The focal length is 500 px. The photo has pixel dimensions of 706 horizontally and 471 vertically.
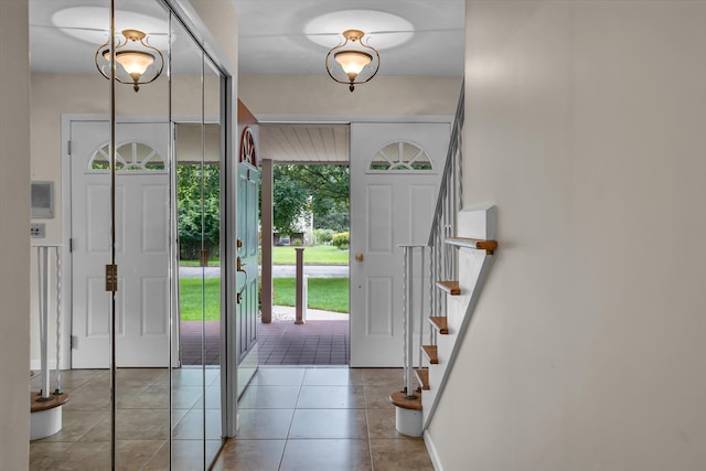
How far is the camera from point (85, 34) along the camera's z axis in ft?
4.25

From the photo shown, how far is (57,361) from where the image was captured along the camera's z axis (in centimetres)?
113

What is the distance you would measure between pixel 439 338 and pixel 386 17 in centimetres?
204

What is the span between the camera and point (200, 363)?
2.36 meters

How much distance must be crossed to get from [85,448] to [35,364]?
41cm

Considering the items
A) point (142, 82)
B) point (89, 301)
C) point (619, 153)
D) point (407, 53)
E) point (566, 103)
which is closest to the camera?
point (619, 153)

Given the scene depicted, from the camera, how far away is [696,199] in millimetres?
671

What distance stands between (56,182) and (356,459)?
7.24 ft

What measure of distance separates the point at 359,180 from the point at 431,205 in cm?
69

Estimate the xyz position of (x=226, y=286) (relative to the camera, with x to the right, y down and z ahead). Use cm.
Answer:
(-72, 29, 283)

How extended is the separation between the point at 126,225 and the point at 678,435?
1.49 m

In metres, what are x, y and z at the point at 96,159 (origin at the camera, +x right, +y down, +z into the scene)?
(-0.72, -0.21, 1.39)

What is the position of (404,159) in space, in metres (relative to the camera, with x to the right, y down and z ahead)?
(0.46, -0.69, 4.49)

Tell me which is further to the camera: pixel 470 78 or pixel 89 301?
pixel 470 78

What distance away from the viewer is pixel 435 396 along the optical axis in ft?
8.41

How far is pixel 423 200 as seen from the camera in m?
4.45

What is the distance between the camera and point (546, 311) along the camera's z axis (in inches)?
45.8

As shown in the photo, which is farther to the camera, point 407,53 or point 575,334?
point 407,53

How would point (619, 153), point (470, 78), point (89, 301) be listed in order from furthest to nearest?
point (470, 78) > point (89, 301) > point (619, 153)

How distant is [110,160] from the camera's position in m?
1.45

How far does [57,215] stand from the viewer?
1.16m

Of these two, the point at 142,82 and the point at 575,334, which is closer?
the point at 575,334

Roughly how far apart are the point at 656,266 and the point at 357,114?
12.7ft
